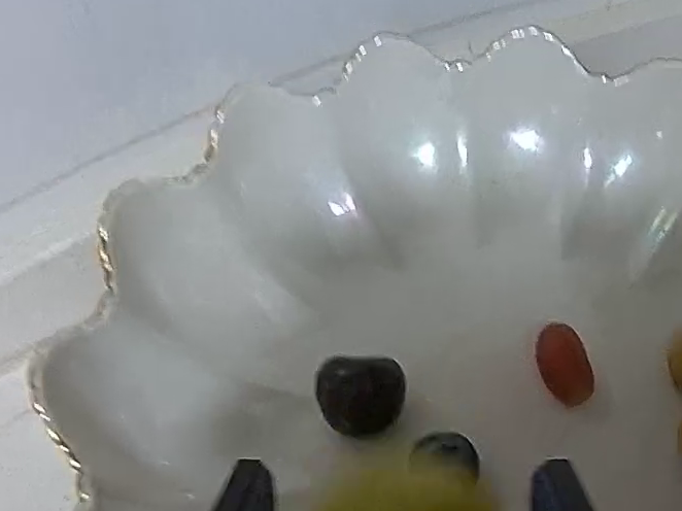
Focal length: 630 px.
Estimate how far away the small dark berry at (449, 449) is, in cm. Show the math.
Actual size ≈ 1.9 cm
Edge pixels: (422, 438), (479, 461)
Size in the image = √((479 - 422)² + (461 - 438)²) = 61 px
Depth = focal length · actual size / size in the image = 630 · 1.9 / 61 = 19.6 cm
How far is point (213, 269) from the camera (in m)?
0.21
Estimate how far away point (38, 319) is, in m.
0.24
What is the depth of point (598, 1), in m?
0.30
